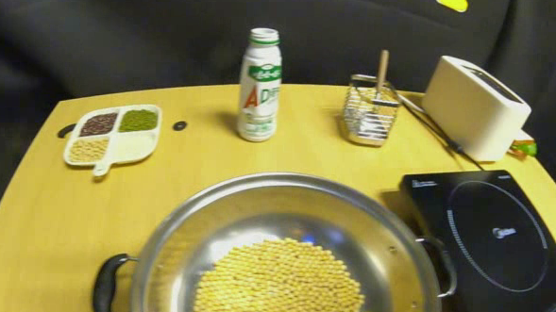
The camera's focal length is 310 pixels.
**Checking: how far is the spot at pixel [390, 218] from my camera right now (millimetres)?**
Approximately 311 millimetres.

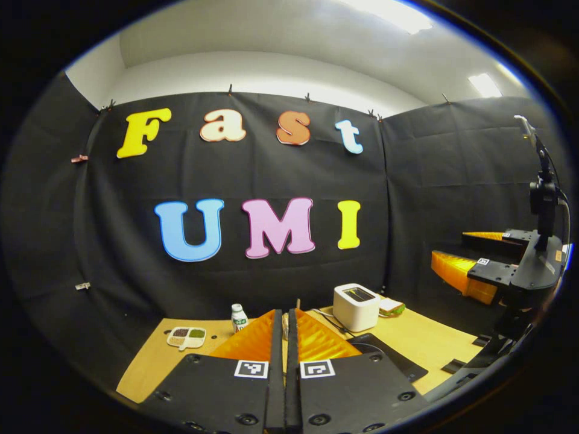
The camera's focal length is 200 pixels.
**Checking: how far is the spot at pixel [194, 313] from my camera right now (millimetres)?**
Approximately 790 millimetres.

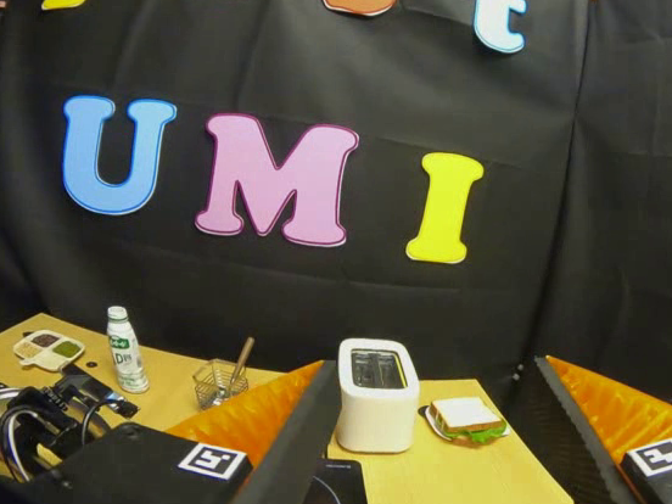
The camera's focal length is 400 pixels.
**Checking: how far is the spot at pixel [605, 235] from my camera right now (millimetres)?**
Approximately 884 millimetres.

